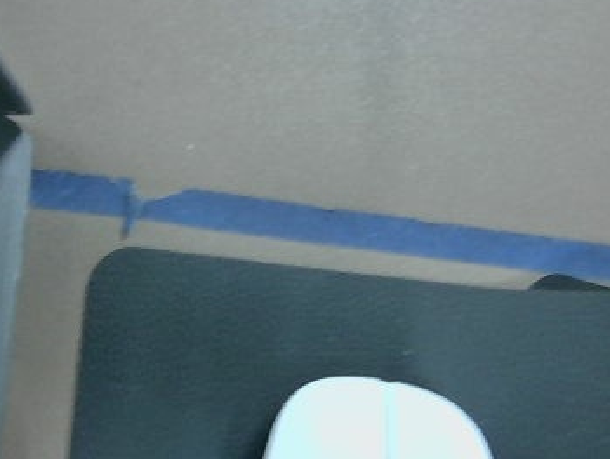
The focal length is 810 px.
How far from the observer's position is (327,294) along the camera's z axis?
8.06 inches

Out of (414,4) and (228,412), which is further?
(414,4)

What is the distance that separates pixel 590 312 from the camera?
0.204 meters

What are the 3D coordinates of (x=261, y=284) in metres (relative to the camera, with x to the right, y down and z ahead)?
(-0.011, 0.014, 0.202)

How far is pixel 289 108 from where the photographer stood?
0.210m

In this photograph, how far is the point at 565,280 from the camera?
219 millimetres

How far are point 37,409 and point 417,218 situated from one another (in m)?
0.106

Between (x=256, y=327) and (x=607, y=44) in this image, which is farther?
(x=607, y=44)

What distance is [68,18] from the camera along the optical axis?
7.87 inches

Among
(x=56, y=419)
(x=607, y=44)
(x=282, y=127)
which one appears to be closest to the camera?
(x=56, y=419)

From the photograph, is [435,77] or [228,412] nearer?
[228,412]

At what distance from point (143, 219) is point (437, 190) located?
7.7 cm

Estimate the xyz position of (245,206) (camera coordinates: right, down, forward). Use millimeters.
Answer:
(-15, -6, 204)

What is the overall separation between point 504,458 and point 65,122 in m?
0.136

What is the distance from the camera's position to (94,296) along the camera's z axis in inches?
7.61

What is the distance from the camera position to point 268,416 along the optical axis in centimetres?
19.7

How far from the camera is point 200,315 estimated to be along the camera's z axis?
198 millimetres

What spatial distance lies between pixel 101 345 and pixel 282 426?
4.8cm

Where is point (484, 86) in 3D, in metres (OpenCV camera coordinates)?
(0.048, -0.039, 0.223)

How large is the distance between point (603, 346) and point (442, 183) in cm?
5.7

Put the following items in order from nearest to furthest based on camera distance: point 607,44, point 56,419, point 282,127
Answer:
point 56,419 < point 282,127 < point 607,44

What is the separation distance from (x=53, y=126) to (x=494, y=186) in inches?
4.55

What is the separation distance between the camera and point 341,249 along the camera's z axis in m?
0.208
